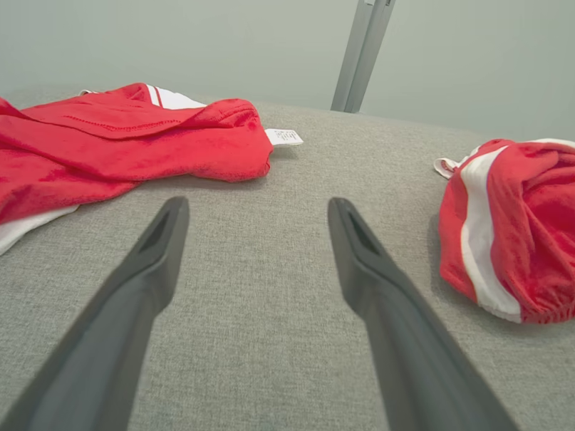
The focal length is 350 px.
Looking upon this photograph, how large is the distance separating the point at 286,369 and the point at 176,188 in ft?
0.503

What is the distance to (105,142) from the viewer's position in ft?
0.837

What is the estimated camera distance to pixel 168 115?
11.35 inches

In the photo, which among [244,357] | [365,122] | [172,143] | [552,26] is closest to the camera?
[244,357]

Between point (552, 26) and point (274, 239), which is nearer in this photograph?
point (274, 239)

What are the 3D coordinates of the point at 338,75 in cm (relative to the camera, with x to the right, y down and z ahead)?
(11.1, -30.0, 73.9)

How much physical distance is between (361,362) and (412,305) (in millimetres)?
137

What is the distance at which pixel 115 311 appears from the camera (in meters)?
0.067

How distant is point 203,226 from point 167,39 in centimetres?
58.7

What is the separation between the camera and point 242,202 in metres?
0.265

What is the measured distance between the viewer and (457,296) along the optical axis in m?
0.239

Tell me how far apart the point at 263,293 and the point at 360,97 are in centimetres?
67.6

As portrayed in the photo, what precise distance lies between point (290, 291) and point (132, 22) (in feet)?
2.210

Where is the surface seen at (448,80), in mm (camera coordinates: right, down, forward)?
(349, -294, 774)

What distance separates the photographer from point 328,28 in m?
0.675

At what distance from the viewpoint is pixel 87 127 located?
0.837ft

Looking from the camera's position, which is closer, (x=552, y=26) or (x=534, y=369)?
(x=534, y=369)

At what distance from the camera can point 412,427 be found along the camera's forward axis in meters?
0.060

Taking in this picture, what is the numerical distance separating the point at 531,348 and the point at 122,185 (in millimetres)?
283

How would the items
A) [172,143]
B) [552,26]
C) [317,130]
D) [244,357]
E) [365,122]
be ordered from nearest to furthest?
[244,357] → [172,143] → [317,130] → [365,122] → [552,26]

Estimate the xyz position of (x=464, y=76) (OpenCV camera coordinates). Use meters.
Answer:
(0.380, -0.301, 0.770)

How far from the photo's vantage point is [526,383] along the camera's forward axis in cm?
20.6

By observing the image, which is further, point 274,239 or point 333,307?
point 274,239
